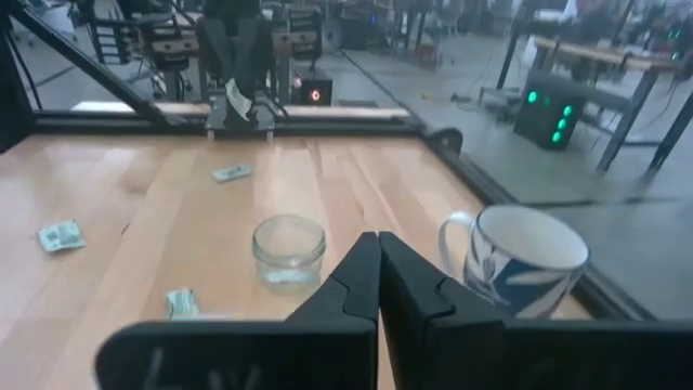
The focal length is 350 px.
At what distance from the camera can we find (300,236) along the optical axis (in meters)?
0.361

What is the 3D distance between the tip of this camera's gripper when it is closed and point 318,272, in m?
0.265

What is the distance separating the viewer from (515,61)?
12.517 feet

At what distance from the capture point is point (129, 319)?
0.306 m

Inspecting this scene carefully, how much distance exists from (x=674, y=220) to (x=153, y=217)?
10.524 ft

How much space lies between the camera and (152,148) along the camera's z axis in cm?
59.7

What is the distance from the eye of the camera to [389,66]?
4.707 m

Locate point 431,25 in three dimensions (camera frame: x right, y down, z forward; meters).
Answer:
(1.052, -2.119, 4.392)

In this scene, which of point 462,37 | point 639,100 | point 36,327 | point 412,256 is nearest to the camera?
point 412,256

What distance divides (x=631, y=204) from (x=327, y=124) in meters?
2.834

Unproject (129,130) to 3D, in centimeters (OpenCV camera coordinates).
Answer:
(-39.5, -11.7, 63.5)

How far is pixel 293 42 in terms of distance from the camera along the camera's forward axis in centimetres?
38.2

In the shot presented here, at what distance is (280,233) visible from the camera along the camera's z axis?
0.366m

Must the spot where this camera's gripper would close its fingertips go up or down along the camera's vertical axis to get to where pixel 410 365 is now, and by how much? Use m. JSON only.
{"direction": "down", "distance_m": 0.017}

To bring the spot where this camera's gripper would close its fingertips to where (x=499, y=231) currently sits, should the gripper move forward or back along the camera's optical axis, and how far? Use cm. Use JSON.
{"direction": "forward", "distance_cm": 19.7}

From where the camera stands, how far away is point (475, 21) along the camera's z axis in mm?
4091

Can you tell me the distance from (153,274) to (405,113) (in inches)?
26.48

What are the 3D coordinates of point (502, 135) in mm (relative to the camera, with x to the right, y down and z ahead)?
(1614, -611, 3647)

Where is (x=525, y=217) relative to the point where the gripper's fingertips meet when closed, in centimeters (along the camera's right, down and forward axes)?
(14.9, 0.1, 20.4)

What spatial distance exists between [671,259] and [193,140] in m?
2.612

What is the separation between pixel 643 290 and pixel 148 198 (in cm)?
224.5

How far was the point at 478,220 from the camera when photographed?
0.298m

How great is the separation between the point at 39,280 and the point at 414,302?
1.342ft

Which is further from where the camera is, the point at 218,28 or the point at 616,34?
the point at 616,34

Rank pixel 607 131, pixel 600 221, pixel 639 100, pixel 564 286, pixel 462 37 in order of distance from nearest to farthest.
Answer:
pixel 564 286 < pixel 600 221 < pixel 639 100 < pixel 607 131 < pixel 462 37

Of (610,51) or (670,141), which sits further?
(670,141)
